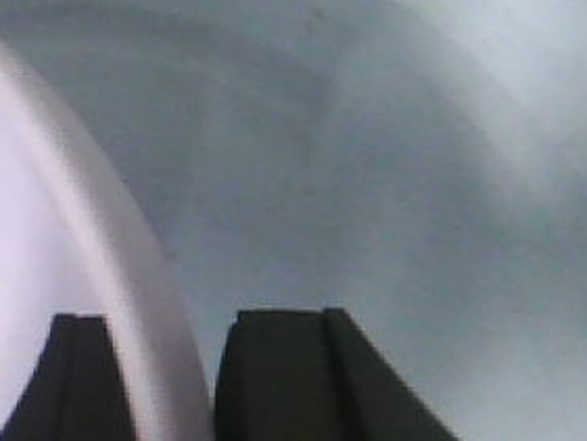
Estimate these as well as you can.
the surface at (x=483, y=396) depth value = 15.5 cm
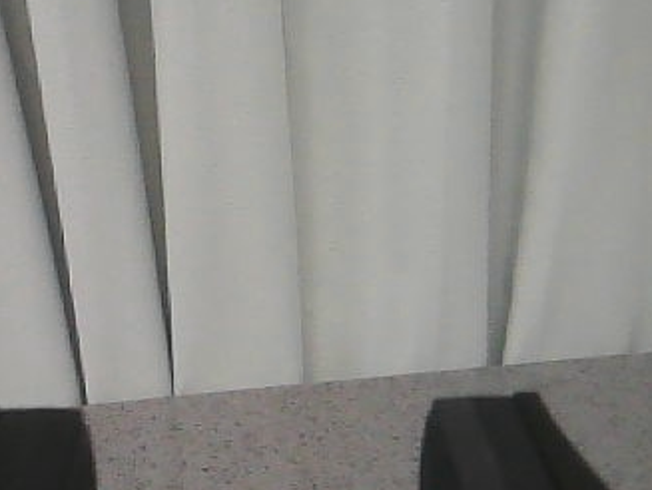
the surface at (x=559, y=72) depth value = 63.6 cm
